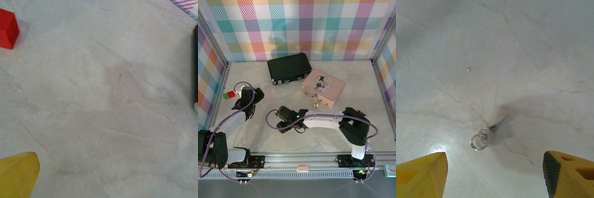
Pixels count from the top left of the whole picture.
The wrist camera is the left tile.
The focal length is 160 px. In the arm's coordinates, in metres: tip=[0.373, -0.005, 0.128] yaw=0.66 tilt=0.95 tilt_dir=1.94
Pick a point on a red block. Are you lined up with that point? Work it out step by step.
Red block: pixel (1, 27)
Going straight down, the gripper lands at: (84, 168)
Gap right in the picture ≈ -0.112 m
Gap up in the picture ≈ 0.145 m
Picture right, in the arm's axes = (cos(yaw), sin(yaw)) = (cos(0.66), sin(0.66)) = (0.790, 0.613)
Picture up, in the arm's axes = (-sin(yaw), cos(yaw)) = (-0.613, 0.790)
Move = gap right × picture right + gap up × picture up = -0.112 × (0.790, 0.613) + 0.145 × (-0.613, 0.790) = (-0.177, 0.046) m
Target = tip + move = (0.373, -0.005) + (-0.177, 0.046) = (0.196, 0.041) m
Distance to move = √((-0.177)² + 0.046²) = 0.183 m
Lined up (within 0.02 m)? 0.183 ≥ 0.02, so no
